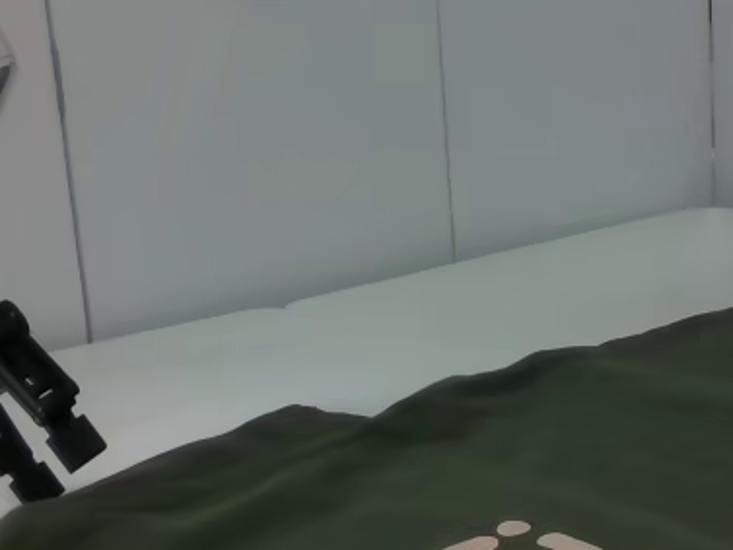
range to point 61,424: 51.7 centimeters
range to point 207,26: 98.3 centimeters
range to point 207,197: 99.5 centimeters
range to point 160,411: 71.1 centimeters
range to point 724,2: 131.6 centimeters
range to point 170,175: 97.4 centimeters
